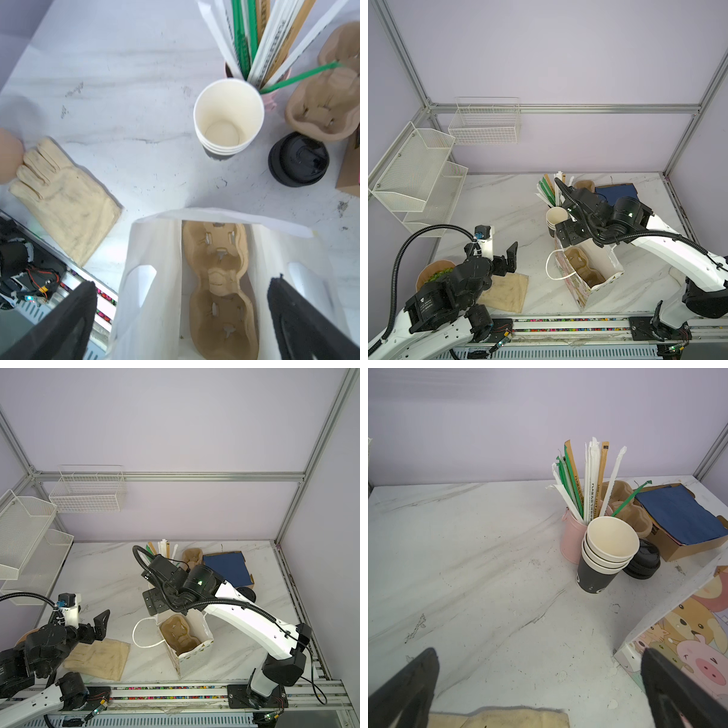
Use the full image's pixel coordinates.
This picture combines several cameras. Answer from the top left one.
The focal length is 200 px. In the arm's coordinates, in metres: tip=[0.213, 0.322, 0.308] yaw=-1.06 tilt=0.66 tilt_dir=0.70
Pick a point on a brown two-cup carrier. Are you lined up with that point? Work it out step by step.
Brown two-cup carrier: at (220, 281)
Where the gripper would land if lowered straight down: (202, 235)
Offset right in the image ≈ 0.029 m
Offset up in the image ≈ -0.067 m
Image right, in the arm's axes = (cos(yaw), sin(yaw)) = (cos(-1.06), sin(-1.06)) = (0.489, -0.872)
Image up, in the arm's axes = (-sin(yaw), cos(yaw)) = (0.872, 0.489)
Move = offset right × image right + offset up × image up = 0.029 × (0.489, -0.872) + (-0.067) × (0.872, 0.489) = (-0.044, -0.058) m
Target = tip + move = (0.213, 0.322) + (-0.044, -0.058) = (0.169, 0.264) m
Length of the move = √((-0.044)² + (-0.058)²) = 0.073 m
Lined up (within 0.02 m)? 0.073 ≥ 0.02, so no
